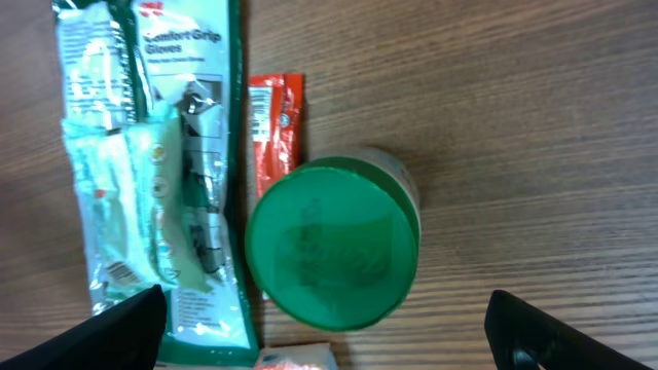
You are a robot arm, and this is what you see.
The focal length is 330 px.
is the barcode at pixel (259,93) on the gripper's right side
no
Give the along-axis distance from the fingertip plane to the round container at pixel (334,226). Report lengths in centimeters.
3.1 centimeters
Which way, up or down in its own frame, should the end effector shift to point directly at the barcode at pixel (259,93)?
up
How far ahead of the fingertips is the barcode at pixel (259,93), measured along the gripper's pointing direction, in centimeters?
13.1 centimeters
